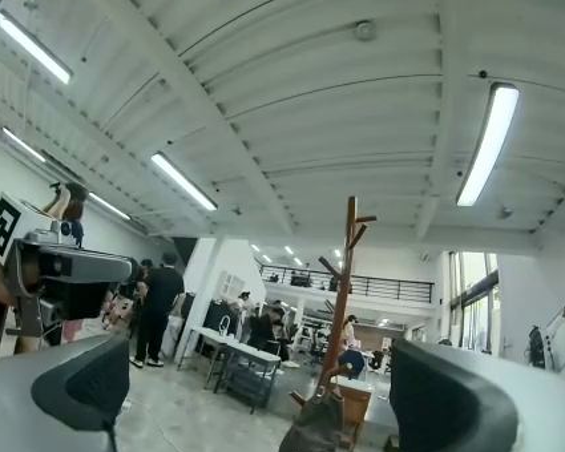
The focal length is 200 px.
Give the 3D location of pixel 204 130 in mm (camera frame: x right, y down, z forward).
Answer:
(-830, -1063, 1996)

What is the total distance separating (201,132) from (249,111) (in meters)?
0.653

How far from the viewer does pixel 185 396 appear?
5.831 feet

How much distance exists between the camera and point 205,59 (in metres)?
1.302

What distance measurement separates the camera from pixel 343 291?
58.5cm

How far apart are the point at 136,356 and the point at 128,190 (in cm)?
333.7

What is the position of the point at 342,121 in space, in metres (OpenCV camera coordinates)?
(0.533, -0.903, 1.656)

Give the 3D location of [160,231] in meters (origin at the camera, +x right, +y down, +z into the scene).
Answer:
(-3.180, 0.118, 4.630)

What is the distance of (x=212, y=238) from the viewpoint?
4.480 meters

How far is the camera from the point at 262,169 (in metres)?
2.421

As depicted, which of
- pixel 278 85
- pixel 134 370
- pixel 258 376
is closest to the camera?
pixel 278 85

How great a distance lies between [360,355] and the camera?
2810mm

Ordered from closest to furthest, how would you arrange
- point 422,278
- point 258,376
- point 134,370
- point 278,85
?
1. point 278,85
2. point 134,370
3. point 258,376
4. point 422,278

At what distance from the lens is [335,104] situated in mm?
1525

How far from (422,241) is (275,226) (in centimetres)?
226.1

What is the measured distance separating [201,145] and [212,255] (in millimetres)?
2273

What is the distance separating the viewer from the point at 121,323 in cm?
289.0

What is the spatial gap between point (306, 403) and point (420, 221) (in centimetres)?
264.9

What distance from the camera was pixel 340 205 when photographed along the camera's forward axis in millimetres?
2701

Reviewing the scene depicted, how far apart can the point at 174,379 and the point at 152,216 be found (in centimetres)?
371.5

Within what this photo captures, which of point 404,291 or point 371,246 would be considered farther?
point 404,291

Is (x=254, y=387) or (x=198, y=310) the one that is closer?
(x=254, y=387)

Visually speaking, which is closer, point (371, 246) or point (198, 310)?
point (371, 246)
